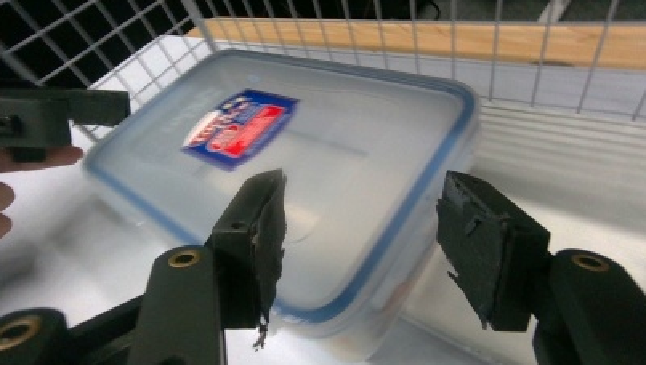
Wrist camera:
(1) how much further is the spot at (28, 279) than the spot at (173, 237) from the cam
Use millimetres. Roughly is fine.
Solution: 134 millimeters.
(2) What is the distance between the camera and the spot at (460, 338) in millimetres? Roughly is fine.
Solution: 152 millimeters.
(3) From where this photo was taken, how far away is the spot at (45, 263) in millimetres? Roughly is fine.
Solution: 279 millimeters.
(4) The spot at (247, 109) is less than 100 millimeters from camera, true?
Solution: No.
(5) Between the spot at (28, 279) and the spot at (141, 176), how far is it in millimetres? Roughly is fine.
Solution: 181 millimeters.
